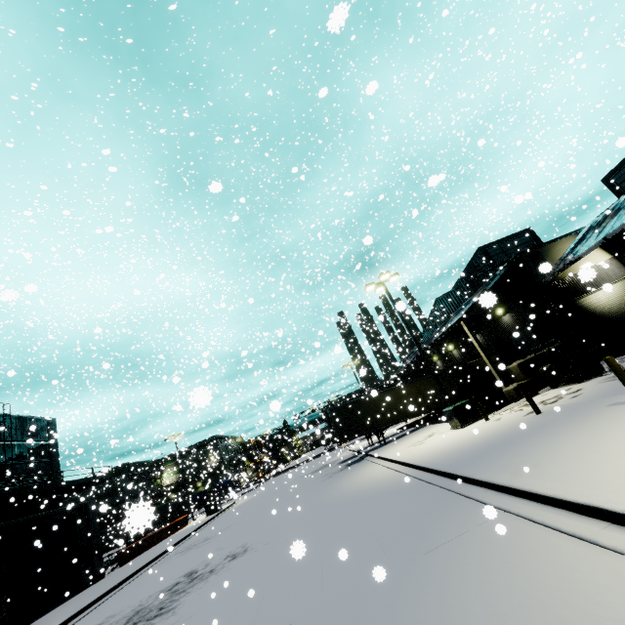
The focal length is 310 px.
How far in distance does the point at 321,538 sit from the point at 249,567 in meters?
2.49

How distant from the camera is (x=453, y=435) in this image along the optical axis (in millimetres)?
15062

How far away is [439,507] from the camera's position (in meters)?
7.51

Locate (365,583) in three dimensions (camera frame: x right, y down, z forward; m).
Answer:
(0.94, 4.80, 5.53)

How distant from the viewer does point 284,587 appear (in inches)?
273

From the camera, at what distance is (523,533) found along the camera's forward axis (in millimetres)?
4879

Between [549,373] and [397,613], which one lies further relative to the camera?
[549,373]

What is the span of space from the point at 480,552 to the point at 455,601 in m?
1.15

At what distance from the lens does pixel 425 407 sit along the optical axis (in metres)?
25.5

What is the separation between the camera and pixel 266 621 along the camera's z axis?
5.77 meters

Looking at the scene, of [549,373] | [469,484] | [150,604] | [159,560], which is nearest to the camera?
[469,484]

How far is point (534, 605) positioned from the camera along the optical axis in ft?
11.3

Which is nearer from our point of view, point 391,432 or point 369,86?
point 369,86

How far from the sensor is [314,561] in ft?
25.2

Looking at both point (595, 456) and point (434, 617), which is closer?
point (434, 617)

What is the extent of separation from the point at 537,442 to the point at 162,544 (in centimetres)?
2982

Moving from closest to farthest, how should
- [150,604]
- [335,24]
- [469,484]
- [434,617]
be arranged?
[335,24], [434,617], [469,484], [150,604]

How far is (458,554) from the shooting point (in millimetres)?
5117

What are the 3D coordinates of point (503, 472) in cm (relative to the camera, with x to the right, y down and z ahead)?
(433, 362, 708)

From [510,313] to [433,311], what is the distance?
1113 centimetres

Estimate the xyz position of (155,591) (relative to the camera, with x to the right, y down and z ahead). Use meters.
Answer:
(-6.01, 10.69, 11.98)

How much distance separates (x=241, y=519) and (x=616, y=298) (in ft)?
95.0

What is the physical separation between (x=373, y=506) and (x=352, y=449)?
90.6 feet
